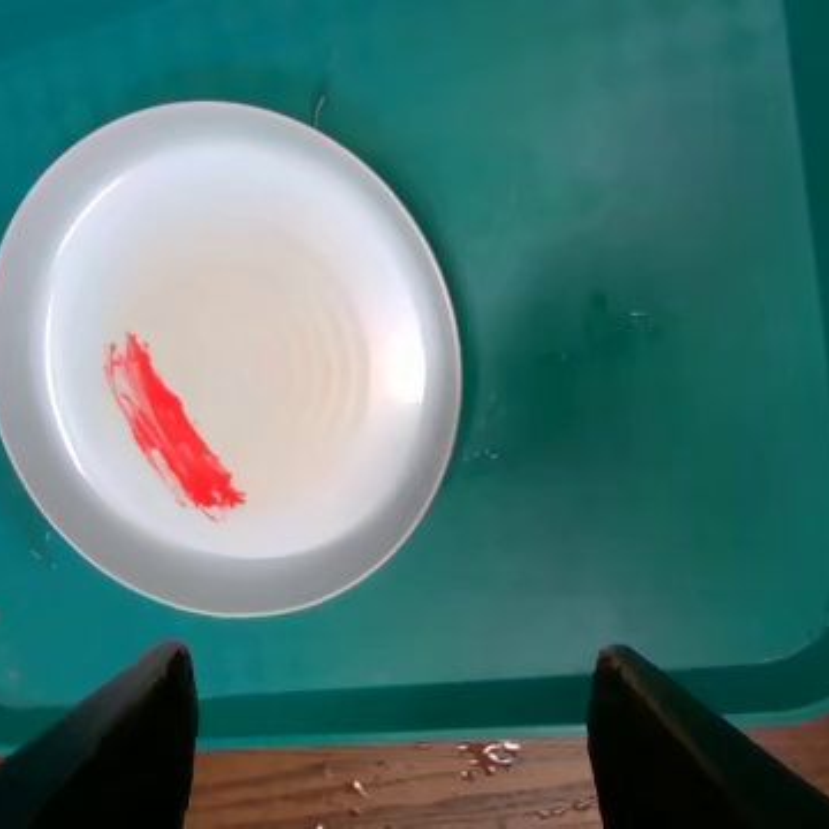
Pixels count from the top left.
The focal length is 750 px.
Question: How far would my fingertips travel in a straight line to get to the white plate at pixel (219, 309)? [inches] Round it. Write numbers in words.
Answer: eight inches

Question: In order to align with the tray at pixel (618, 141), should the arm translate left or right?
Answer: right

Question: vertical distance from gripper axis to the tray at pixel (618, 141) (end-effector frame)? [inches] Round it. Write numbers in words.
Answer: up by two inches

